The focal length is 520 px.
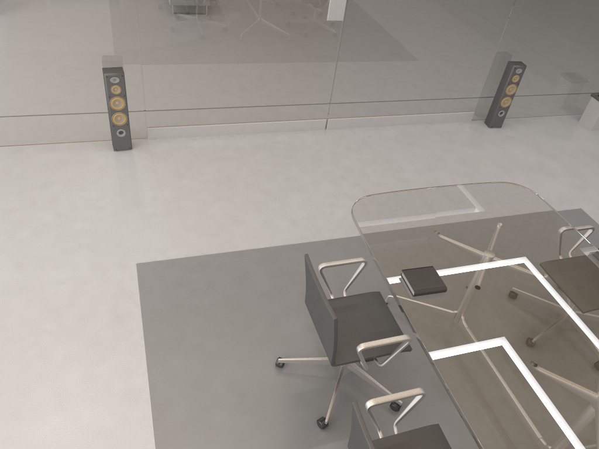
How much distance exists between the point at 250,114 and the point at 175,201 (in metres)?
1.25

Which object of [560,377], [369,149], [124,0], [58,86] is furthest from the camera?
[369,149]

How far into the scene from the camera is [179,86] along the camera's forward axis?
4.43m

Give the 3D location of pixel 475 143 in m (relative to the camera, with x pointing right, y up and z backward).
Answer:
(1.80, 0.83, -5.31)

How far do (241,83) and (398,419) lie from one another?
127 inches

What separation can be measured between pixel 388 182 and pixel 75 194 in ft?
8.45

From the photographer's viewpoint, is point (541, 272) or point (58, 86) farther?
point (58, 86)

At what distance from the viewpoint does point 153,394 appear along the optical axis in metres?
2.77

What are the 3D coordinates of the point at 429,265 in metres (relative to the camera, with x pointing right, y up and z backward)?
(0.68, -0.21, -2.74)

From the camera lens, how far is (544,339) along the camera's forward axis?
2.44 meters

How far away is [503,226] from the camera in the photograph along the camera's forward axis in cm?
307

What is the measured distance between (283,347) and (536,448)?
150 centimetres

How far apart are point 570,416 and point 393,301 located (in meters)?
1.46

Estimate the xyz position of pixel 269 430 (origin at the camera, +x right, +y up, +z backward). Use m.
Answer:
(-0.16, -1.07, -2.70)

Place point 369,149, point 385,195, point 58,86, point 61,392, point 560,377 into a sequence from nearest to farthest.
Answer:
1. point 560,377
2. point 61,392
3. point 385,195
4. point 58,86
5. point 369,149

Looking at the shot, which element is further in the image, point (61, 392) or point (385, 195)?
point (385, 195)

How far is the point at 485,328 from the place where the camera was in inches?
96.4

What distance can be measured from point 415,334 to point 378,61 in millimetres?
3200

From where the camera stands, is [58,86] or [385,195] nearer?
[385,195]

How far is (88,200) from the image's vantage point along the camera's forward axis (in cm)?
393

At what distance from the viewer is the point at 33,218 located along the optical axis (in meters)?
3.71

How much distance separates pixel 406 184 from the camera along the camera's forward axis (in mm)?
4592

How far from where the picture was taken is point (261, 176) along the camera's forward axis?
442 cm
